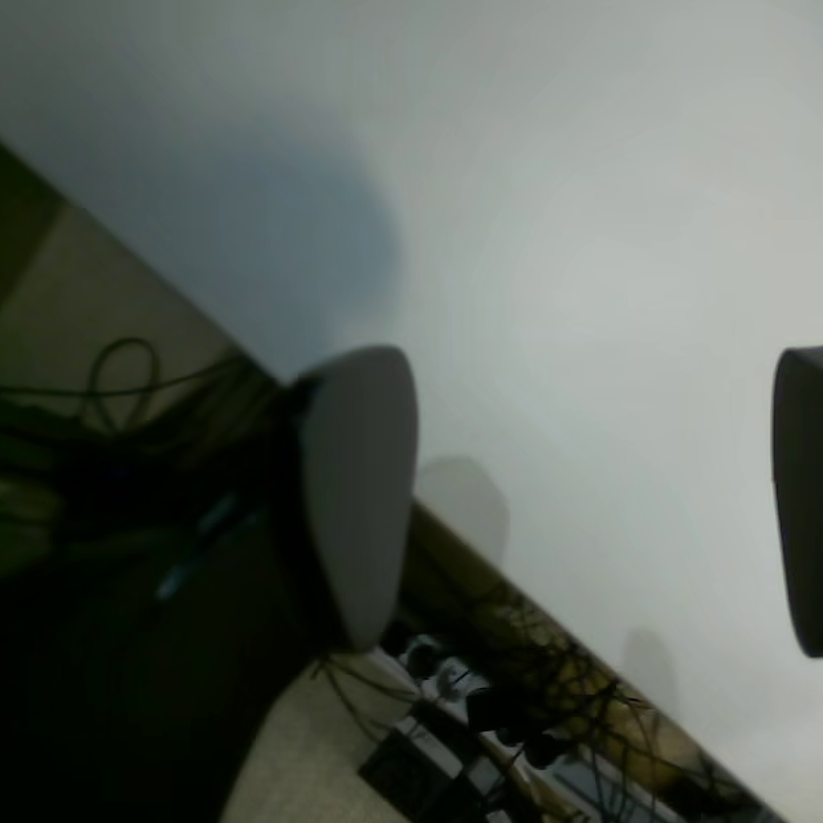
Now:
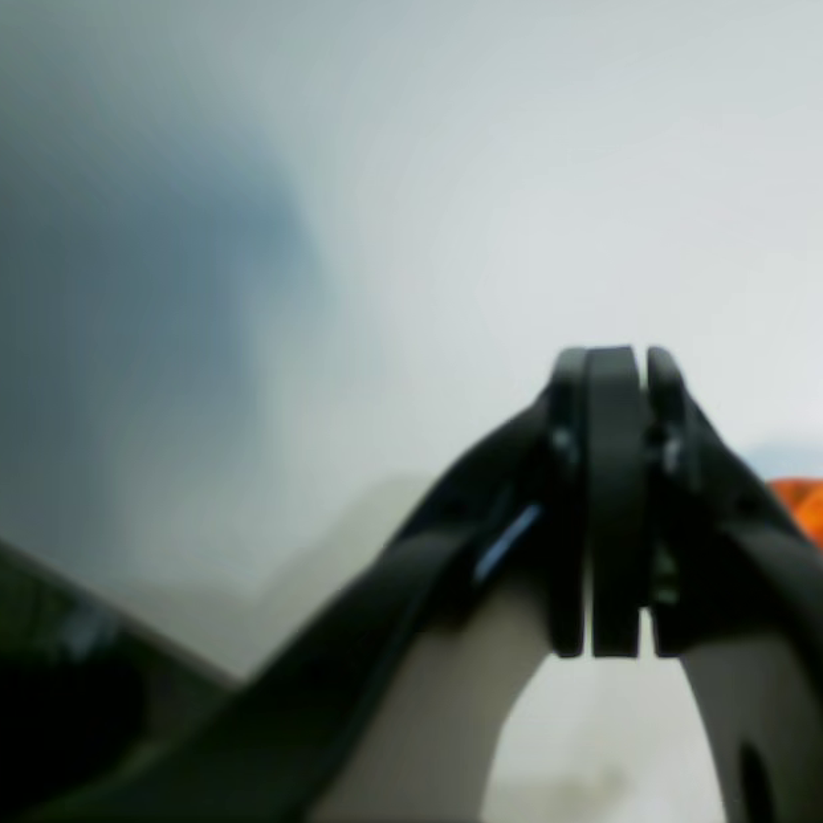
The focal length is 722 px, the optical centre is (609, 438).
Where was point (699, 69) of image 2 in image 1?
out of view
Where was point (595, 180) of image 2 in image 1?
out of view
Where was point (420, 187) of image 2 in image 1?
[817, 206]
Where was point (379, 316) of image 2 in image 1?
[768, 317]
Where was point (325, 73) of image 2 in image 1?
[736, 80]
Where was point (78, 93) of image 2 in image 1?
[496, 39]
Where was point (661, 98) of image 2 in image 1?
out of view
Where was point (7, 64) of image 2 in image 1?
out of view
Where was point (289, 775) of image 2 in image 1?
on the gripper
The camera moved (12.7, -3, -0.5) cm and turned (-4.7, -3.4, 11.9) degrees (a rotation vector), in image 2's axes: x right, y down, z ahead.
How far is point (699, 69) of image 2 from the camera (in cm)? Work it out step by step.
Match in image 1: out of view, so can't triangulate
Depth by eye ≈ 24.3 cm
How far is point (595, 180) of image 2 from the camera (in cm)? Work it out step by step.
Match in image 1: out of view, so can't triangulate
Depth by eye ≈ 23.6 cm
